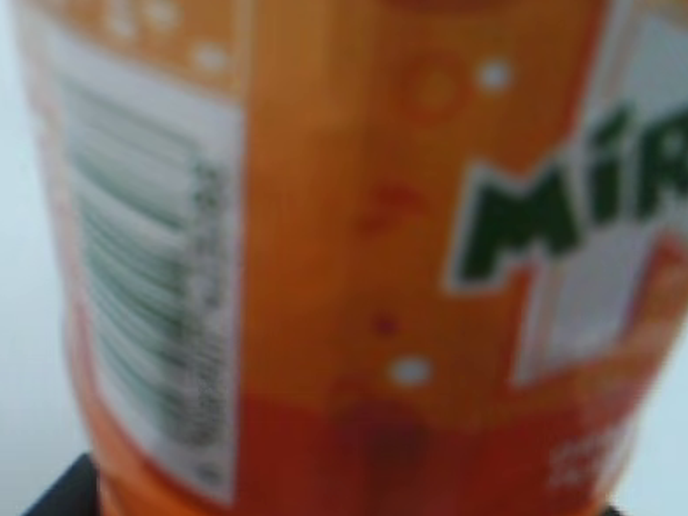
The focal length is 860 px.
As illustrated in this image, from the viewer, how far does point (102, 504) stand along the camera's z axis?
0.336ft

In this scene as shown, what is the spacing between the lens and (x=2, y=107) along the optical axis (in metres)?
0.259

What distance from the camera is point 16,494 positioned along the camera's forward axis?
16.1 cm

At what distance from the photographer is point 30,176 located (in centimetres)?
23.6
